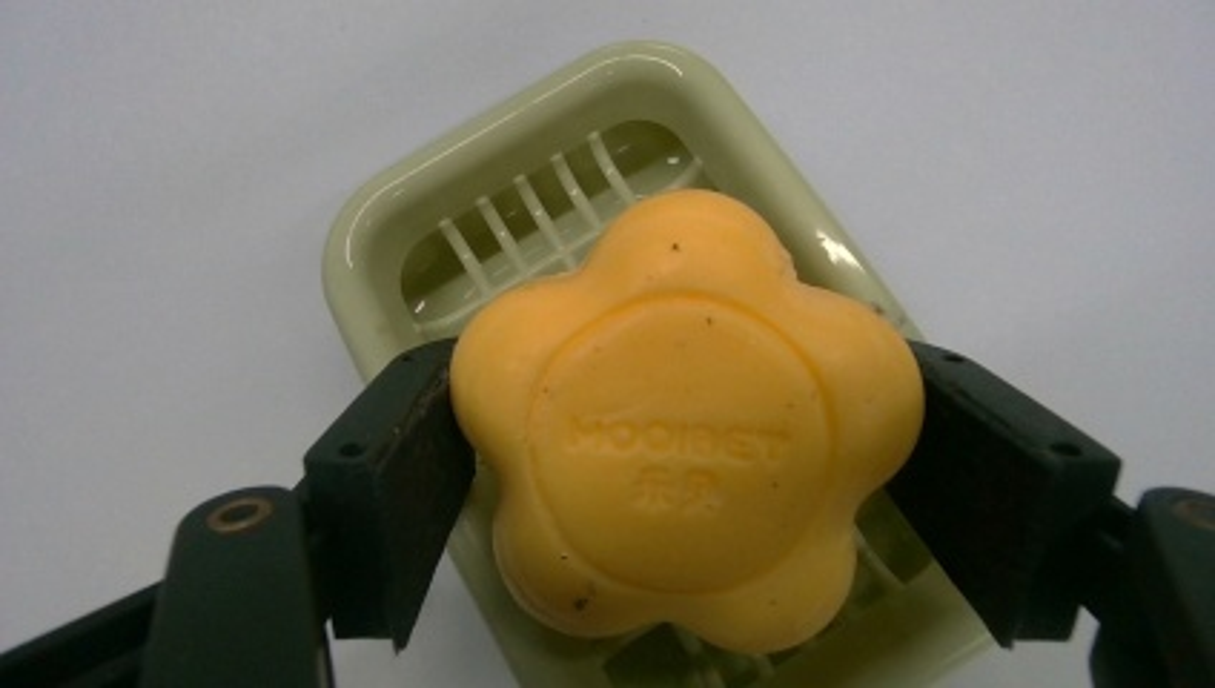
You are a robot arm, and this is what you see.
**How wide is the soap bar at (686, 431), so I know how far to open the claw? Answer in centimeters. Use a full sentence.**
To fit around the soap bar at (686, 431), the fingers should spread 5.4 centimeters.

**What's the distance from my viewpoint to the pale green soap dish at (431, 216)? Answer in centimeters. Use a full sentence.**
From where the picture was taken, the pale green soap dish at (431, 216) is about 12.3 centimeters away.

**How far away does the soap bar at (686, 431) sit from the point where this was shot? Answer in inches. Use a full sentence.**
Seen from the camera, the soap bar at (686, 431) lies at a depth of 2.6 inches.

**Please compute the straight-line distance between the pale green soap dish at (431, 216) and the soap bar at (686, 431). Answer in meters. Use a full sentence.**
The pale green soap dish at (431, 216) and the soap bar at (686, 431) are 0.079 meters apart.

